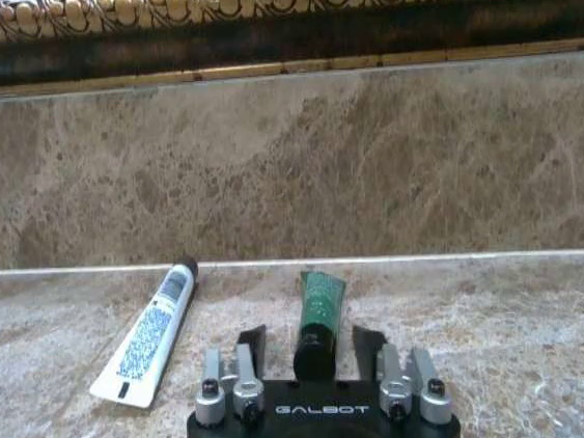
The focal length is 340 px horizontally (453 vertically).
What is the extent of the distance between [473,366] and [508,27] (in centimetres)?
18.6

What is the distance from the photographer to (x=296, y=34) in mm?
259

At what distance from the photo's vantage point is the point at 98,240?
31.9 cm

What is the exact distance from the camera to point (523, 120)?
26.7 cm

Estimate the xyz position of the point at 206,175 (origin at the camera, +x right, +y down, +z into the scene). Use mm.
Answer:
(-74, -28, 295)

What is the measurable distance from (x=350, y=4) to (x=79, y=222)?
277 mm

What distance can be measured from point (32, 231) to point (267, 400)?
30.7cm

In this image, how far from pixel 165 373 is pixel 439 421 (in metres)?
0.163

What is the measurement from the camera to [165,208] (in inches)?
12.03

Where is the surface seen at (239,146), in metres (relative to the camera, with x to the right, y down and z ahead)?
(-0.045, -0.045, 0.287)

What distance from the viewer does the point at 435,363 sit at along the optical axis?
0.203m

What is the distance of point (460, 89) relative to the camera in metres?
0.265

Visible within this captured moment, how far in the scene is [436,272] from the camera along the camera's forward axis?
0.280 m

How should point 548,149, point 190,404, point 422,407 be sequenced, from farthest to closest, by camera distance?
point 548,149, point 190,404, point 422,407

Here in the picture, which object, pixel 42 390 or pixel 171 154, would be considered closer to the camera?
pixel 42 390

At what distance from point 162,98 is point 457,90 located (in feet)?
0.777

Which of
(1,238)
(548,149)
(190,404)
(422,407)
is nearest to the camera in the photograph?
(422,407)

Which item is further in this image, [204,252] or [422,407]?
[204,252]

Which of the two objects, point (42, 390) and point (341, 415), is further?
point (42, 390)

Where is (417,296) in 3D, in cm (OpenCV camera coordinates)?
(9.6, 4.4, 25.7)

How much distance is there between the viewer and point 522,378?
190 millimetres

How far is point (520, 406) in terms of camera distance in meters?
0.175

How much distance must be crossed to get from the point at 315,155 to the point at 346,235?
0.198 feet
